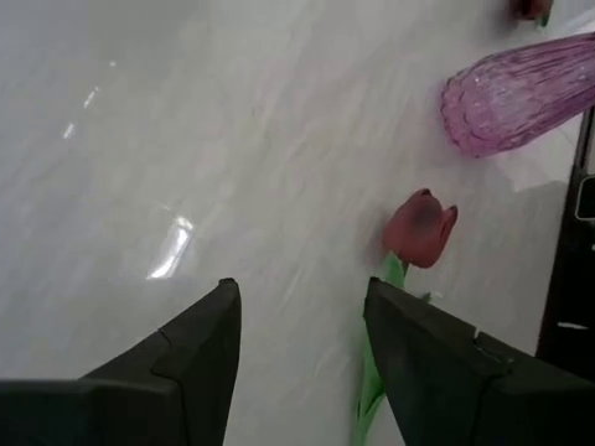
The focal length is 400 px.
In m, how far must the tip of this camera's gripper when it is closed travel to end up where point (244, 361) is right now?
0.129

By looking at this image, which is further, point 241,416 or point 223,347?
point 241,416

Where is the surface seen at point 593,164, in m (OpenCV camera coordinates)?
(0.285, -0.057, 0.405)

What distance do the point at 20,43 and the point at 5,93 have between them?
0.026m

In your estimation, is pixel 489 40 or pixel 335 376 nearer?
pixel 335 376

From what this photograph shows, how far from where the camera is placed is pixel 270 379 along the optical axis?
0.747 feet

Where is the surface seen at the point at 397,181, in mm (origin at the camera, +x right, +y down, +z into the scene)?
(69, -29, 284)

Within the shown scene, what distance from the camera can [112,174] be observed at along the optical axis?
0.197m

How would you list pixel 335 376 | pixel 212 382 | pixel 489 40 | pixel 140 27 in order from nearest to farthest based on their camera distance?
pixel 212 382
pixel 140 27
pixel 335 376
pixel 489 40

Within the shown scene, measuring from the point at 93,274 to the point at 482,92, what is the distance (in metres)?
0.269

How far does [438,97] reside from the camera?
0.311m

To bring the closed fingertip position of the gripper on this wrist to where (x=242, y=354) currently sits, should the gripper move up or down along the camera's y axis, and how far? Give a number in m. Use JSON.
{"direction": "down", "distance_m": 0.053}

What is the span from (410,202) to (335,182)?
4.8cm

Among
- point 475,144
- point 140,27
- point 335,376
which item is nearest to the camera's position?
point 140,27

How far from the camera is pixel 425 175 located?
0.976 feet

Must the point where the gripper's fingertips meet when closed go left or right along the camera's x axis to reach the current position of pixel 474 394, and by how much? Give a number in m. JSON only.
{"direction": "right", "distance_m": 0.024}

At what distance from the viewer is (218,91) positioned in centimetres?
22.8

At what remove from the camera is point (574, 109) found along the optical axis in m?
0.261

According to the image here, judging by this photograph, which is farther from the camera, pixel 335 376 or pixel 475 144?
pixel 475 144

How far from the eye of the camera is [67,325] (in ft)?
0.597

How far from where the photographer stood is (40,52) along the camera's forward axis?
0.612ft

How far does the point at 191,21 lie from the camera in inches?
8.85

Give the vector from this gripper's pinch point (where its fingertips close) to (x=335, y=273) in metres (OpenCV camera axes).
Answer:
(0.021, 0.011, 0.144)

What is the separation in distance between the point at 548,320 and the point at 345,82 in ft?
0.862

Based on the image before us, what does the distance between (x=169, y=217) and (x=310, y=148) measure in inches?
3.88

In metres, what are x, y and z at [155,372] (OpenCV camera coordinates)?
(-0.021, 0.022, 0.059)

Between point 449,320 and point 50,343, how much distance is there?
0.178 metres
